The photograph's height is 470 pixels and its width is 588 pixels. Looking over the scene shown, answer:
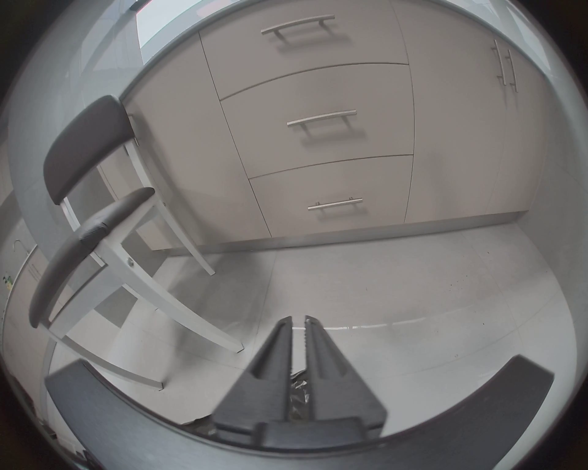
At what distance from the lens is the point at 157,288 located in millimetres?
202

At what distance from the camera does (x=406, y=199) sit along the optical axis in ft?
1.298

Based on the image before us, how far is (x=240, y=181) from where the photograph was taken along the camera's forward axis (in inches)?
17.10

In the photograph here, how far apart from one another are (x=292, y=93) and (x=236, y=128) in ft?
0.527

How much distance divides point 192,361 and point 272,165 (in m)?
0.631

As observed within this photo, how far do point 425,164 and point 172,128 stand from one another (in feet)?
2.334

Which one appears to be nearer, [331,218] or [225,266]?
[331,218]

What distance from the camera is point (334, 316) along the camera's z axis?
1.313 ft

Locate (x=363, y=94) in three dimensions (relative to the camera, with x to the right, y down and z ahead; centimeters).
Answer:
(14.8, -30.2, 25.4)

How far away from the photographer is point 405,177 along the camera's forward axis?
35.7 cm

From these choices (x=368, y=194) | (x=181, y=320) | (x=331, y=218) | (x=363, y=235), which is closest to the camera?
(x=181, y=320)

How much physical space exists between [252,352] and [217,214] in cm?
45.3

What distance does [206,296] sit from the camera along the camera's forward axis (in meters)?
0.551

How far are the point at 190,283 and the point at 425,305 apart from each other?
88.6 centimetres

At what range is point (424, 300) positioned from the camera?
35.0 centimetres

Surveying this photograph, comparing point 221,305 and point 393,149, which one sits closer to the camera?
point 393,149

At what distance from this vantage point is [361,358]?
11.72 inches

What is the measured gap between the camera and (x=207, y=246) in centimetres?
73.1

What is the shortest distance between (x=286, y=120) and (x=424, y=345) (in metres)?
0.629

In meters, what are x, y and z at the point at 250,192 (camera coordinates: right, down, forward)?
(-0.130, -0.125, 0.455)

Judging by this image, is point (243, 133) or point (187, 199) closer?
point (243, 133)

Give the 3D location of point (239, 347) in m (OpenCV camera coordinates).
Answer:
(-0.148, 0.306, 0.363)

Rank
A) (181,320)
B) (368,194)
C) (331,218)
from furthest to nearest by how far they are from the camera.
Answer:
1. (331,218)
2. (368,194)
3. (181,320)
